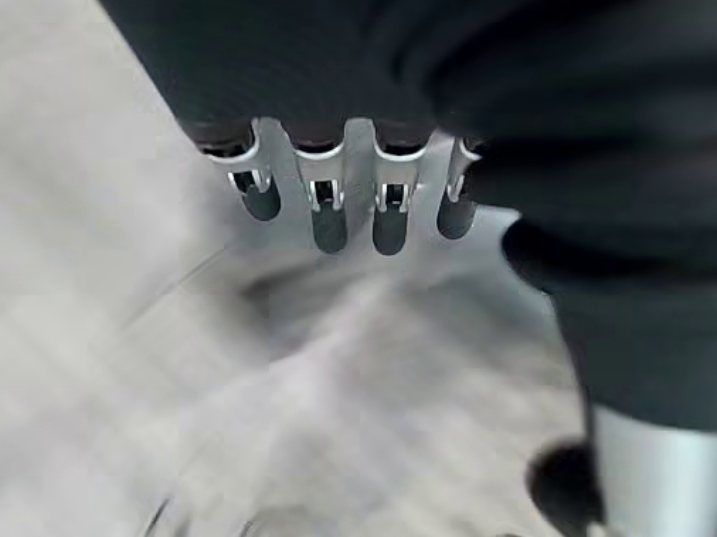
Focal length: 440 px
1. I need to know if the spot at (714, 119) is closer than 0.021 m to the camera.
no
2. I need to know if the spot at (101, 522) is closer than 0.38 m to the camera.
no
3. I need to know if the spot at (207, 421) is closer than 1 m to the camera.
yes
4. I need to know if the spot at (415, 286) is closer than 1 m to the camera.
yes
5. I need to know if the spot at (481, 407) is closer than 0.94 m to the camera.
yes
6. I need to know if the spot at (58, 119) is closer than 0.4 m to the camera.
no
